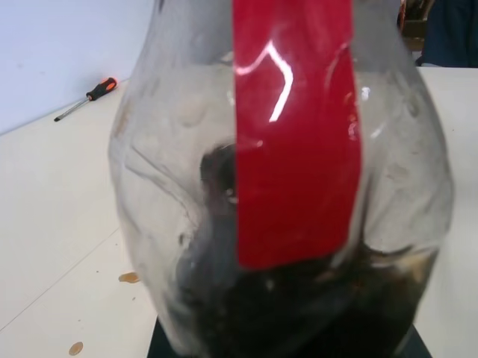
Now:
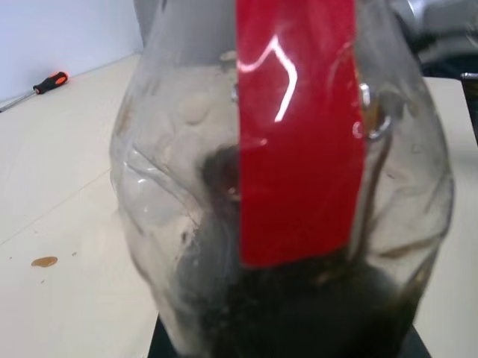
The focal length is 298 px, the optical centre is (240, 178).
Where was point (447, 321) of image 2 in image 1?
out of view
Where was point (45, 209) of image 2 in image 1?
[120, 220]
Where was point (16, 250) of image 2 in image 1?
[101, 264]
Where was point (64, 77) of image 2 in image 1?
[113, 83]
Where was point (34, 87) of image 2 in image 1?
[87, 94]
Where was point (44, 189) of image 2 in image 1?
[115, 199]
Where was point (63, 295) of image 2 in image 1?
[157, 314]
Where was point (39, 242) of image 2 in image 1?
[122, 255]
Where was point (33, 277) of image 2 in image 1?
[123, 294]
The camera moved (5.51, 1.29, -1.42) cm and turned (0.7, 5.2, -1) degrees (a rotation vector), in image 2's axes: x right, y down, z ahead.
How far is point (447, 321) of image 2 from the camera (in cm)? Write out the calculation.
Same point in image 1: out of view, so can't triangulate
Estimated depth ≈ 20.1 cm
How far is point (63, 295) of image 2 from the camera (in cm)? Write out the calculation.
Same point in image 1: (157, 314)
Lens distortion: small
Without the rotation = (157, 314) rotated by (-0.7, -5.2, 1) degrees = (124, 321)
Shift in x = 124 - 63 = 61 px
Pixels from centre = 124 - 240 = -116 px
Depth = (focal length · move right - pixels from centre · move ahead) / shift = (298 · 5.51 - (-116) · (-1.42)) / 61 = (1641.98 - 164.72) / 61 = 1477.26 / 61 = 24.2 cm
